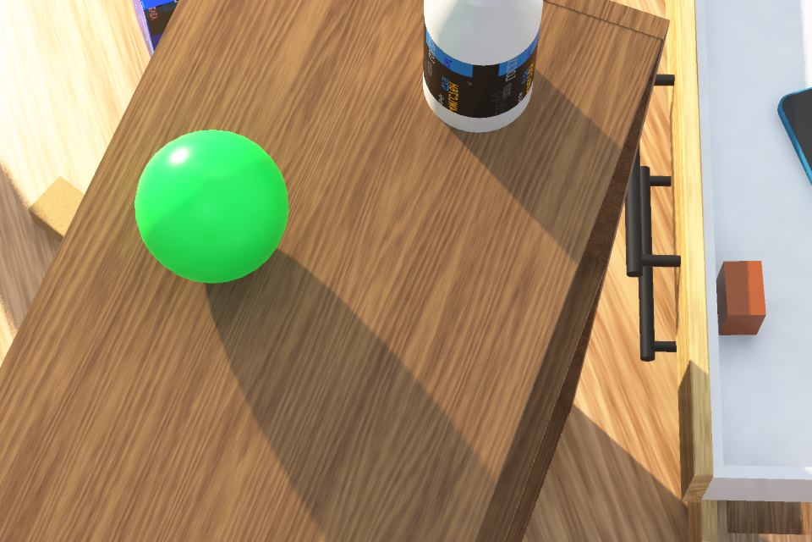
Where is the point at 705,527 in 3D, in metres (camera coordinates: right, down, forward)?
(0.207, 0.177, 1.333)

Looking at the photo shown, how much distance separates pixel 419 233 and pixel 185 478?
15.3 cm

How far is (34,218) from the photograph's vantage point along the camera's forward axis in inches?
58.84

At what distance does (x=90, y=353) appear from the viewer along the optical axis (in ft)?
2.804

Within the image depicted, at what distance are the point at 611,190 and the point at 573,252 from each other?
8.36 inches

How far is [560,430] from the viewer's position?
4.692 feet

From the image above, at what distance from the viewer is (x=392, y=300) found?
0.864 m

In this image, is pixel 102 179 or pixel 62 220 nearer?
pixel 102 179

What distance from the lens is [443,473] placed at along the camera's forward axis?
834mm

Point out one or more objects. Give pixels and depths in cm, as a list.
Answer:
- ball (211,206): 81.2 cm

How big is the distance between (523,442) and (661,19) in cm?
31.2

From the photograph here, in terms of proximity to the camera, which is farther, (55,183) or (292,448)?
(55,183)

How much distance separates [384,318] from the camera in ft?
2.825

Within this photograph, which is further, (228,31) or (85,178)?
(85,178)

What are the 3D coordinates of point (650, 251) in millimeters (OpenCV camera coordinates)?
(183, -14, 1439)

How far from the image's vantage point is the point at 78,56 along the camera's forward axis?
1.562 metres

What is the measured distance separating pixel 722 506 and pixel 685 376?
0.162 meters

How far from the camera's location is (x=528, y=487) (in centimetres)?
141.4
